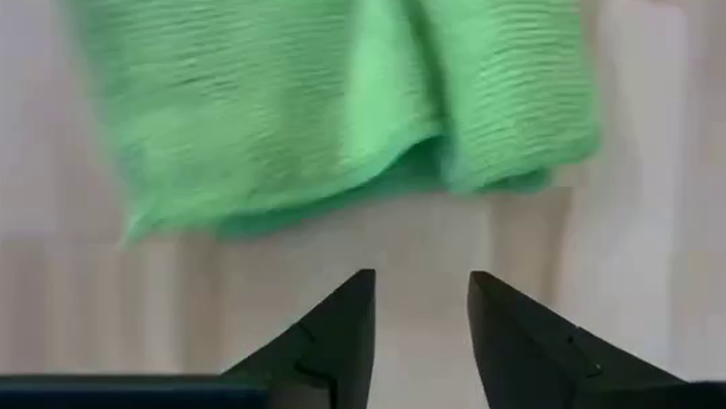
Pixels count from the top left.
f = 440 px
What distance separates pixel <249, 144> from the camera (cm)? ~11.4 centimetres.
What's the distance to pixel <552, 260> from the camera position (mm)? ~144 millimetres.
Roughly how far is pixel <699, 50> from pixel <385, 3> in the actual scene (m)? ~0.128 metres.
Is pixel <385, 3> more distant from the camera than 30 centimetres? No.
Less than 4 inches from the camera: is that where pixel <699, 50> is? No.
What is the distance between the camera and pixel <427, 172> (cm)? ~13.0 centimetres.
